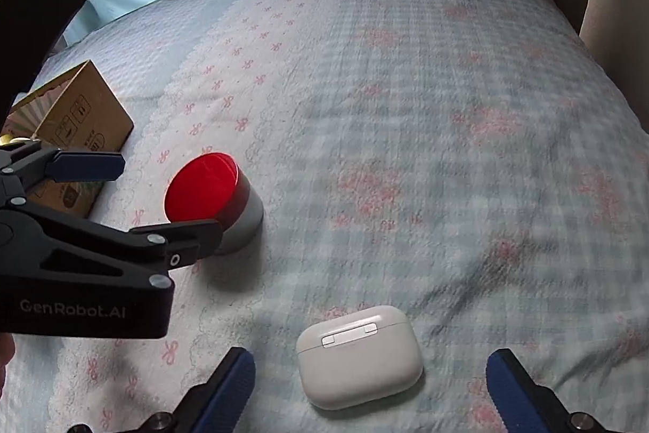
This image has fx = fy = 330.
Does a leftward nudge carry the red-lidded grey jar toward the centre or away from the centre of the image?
away from the centre
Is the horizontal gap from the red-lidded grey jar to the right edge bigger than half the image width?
yes
